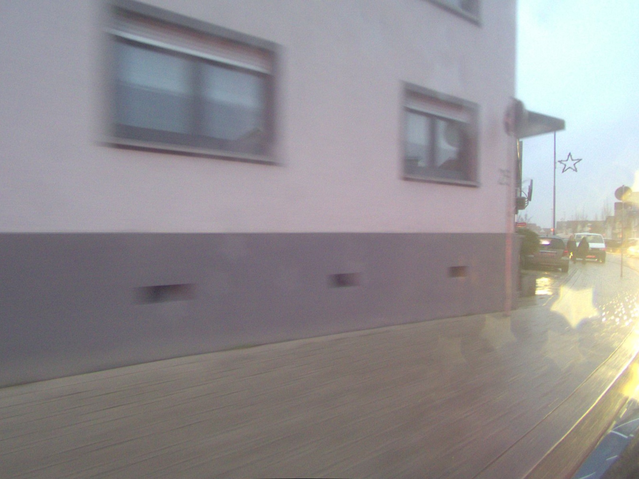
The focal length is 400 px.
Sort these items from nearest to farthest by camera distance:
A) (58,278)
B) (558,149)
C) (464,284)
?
1. (58,278)
2. (464,284)
3. (558,149)

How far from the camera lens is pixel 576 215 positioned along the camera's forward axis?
250ft

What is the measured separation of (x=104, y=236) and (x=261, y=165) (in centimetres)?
187

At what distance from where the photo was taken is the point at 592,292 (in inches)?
431

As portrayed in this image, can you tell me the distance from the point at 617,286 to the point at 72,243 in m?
14.7

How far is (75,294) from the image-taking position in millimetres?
3567

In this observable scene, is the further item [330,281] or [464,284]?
[464,284]

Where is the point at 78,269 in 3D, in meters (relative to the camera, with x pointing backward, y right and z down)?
(-3.58, -2.22, 0.26)

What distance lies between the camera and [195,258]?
420 centimetres

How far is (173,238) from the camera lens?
4081mm

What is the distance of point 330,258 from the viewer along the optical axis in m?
5.22

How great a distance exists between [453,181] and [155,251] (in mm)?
4916

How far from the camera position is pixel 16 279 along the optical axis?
10.9 feet

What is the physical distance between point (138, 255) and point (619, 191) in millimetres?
19798

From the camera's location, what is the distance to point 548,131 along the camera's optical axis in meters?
9.05

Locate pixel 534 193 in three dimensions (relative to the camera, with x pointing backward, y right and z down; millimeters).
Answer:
(-22297, 11820, -2446)

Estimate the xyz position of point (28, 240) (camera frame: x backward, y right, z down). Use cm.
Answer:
(-338, -255, 1)

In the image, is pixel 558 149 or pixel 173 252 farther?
pixel 558 149

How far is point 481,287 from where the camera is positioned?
7082mm

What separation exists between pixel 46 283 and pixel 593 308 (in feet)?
30.7

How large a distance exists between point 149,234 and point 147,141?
898 mm

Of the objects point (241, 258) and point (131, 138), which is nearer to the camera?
point (131, 138)

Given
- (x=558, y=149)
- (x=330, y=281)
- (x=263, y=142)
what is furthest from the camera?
(x=558, y=149)
